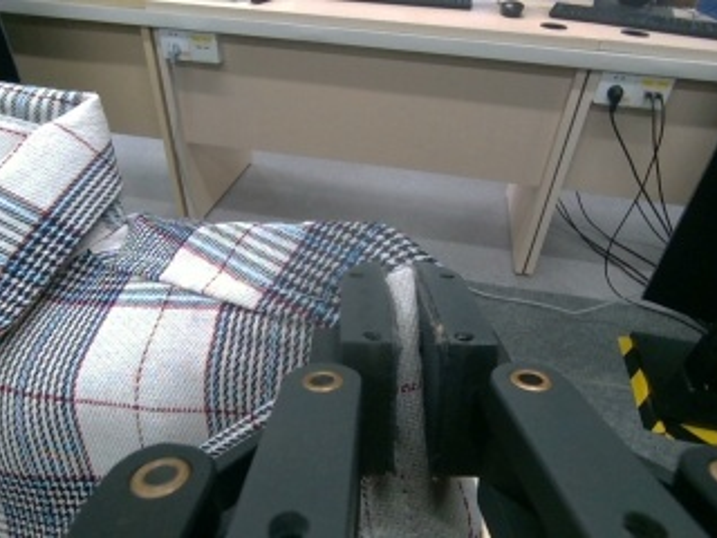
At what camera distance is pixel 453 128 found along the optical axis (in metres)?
1.387

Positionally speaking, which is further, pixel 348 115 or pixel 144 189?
pixel 144 189

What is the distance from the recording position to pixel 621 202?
2029mm

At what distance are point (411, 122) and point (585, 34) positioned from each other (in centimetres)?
48.5

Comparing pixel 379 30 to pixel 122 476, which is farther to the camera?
pixel 379 30

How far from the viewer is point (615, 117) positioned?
127.7 centimetres

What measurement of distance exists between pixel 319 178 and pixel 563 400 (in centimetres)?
211.7

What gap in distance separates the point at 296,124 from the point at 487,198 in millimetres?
955

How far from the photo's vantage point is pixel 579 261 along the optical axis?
172.2cm

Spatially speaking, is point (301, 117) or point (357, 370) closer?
point (357, 370)

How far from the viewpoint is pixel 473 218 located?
6.350 feet

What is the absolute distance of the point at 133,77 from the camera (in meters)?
1.473

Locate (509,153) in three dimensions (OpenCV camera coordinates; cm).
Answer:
(43.4, -33.1, 140.3)

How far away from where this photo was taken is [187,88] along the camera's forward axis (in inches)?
57.63

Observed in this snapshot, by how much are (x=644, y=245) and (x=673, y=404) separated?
2.555 feet

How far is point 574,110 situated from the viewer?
4.233 ft

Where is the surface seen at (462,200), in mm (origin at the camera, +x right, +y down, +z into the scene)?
(435, -286, 2046)

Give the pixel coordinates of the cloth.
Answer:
[101,326]
